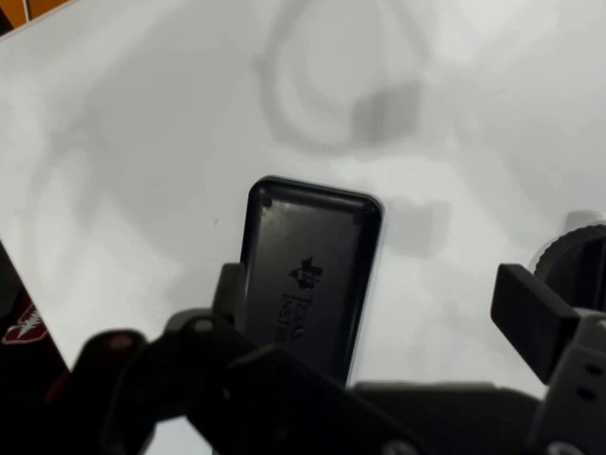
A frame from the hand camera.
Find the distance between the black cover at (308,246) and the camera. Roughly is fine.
0.30 meters
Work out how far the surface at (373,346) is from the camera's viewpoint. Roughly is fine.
0.32 meters
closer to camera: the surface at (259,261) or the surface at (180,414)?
the surface at (180,414)
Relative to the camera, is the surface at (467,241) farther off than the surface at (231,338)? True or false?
true
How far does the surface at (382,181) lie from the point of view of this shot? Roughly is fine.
0.29 meters
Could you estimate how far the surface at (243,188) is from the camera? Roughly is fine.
0.30 meters
